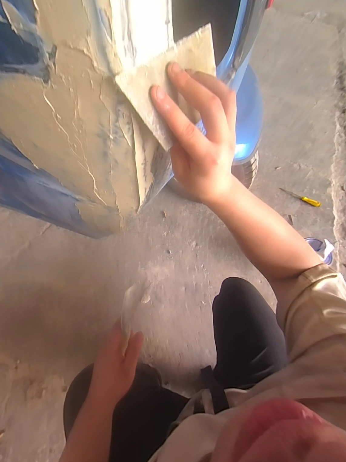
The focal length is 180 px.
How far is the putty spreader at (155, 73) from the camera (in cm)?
19.6
